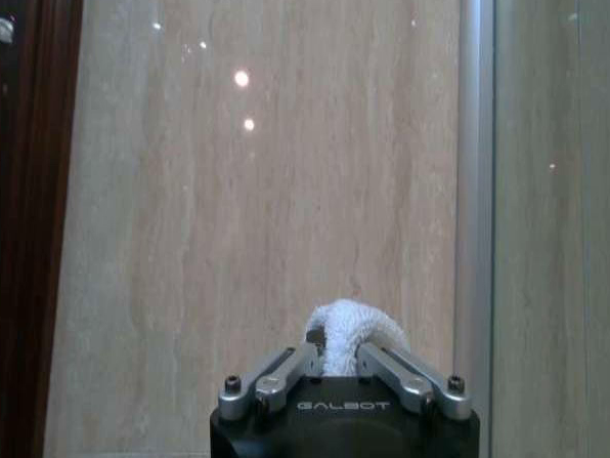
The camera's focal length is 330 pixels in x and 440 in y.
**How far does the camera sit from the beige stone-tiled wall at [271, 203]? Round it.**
Close to 17 inches.

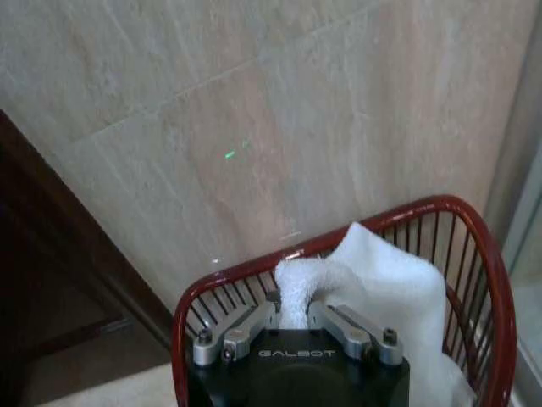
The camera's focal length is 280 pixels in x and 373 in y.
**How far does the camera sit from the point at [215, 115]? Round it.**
Close to 11 inches.

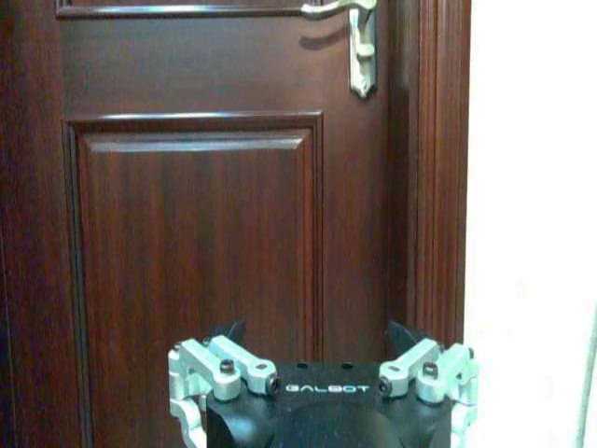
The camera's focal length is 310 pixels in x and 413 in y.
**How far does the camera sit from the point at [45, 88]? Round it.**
Close to 20 inches.

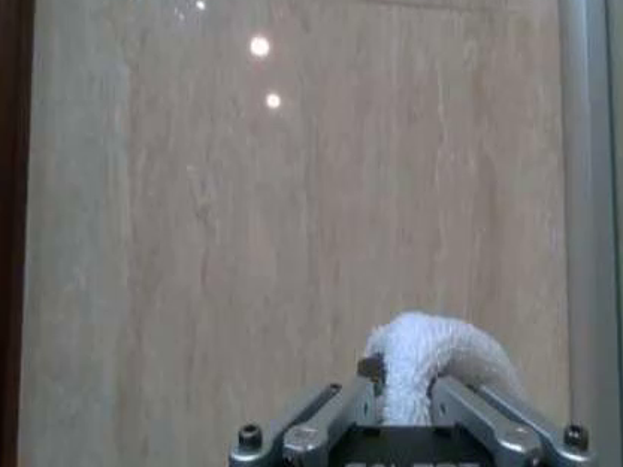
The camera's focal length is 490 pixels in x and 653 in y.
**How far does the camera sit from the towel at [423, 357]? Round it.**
Close to 7 inches.

